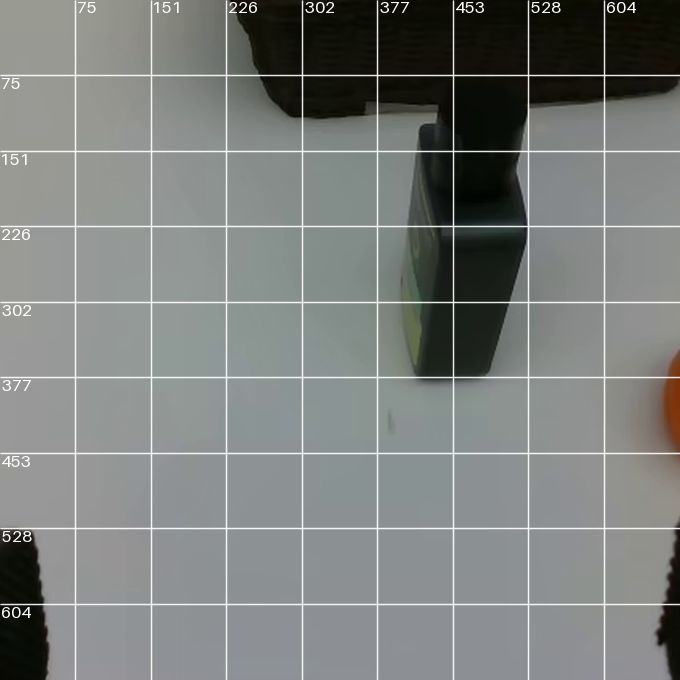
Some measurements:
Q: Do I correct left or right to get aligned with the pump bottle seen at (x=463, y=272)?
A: Right!
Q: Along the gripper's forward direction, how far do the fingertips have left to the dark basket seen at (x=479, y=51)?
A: I'd say 30.5 cm.
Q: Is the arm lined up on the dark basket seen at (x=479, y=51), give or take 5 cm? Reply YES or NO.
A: NO
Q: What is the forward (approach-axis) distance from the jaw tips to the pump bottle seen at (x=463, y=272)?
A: 15.9 cm from the fingertips.
